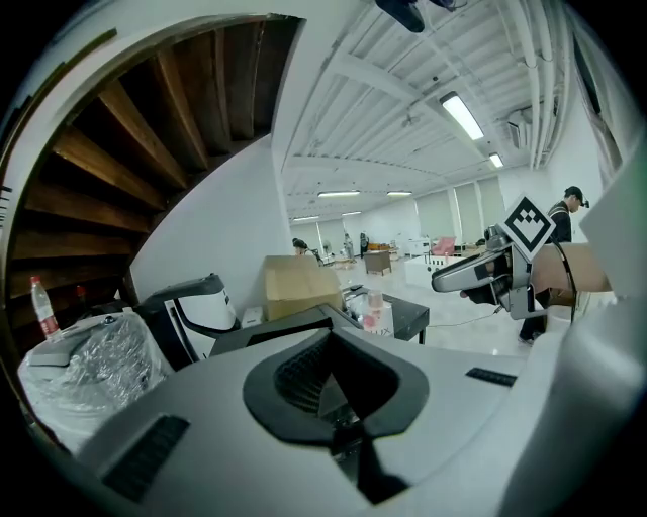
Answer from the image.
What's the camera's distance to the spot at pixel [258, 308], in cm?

about 133.3 cm

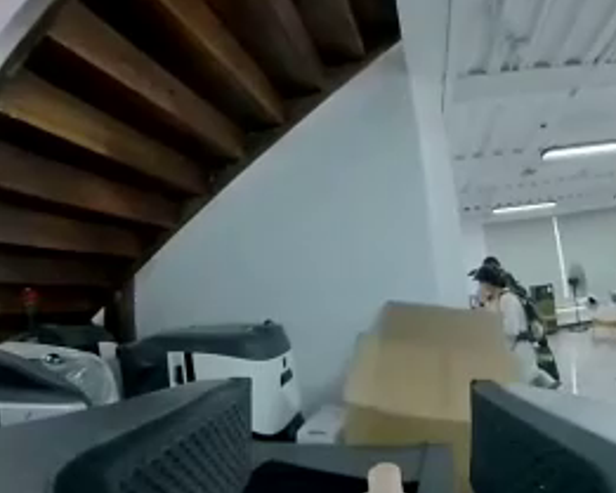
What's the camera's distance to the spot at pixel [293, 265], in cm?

about 181.7 cm

